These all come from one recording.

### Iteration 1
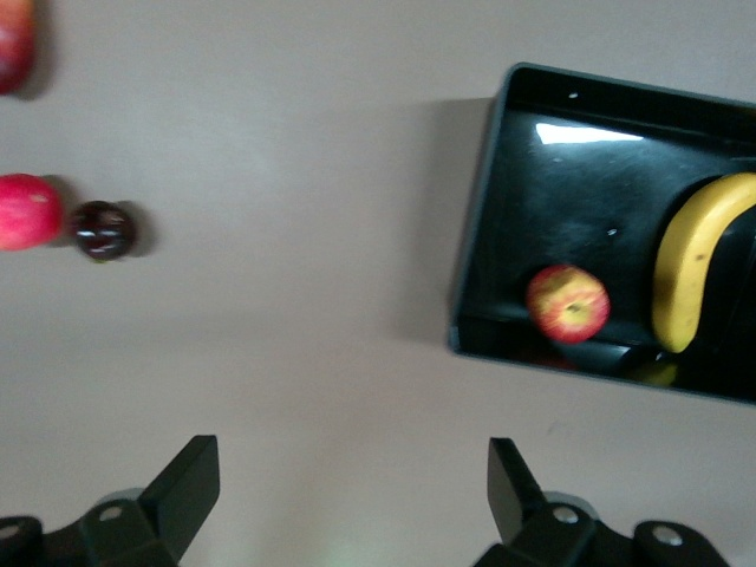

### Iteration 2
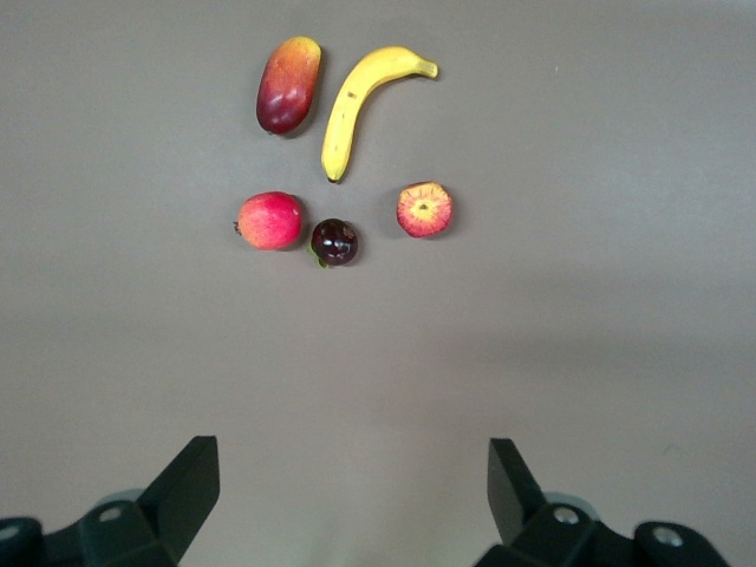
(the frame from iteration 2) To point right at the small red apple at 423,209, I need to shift 6 cm to the right and 12 cm up.
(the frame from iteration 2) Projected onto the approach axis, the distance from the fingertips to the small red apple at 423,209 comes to 39 cm.
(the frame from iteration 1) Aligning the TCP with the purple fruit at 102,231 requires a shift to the left.
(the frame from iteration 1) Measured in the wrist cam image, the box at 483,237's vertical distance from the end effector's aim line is 9 cm up.
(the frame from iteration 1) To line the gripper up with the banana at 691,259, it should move 30 cm to the right and 7 cm up.
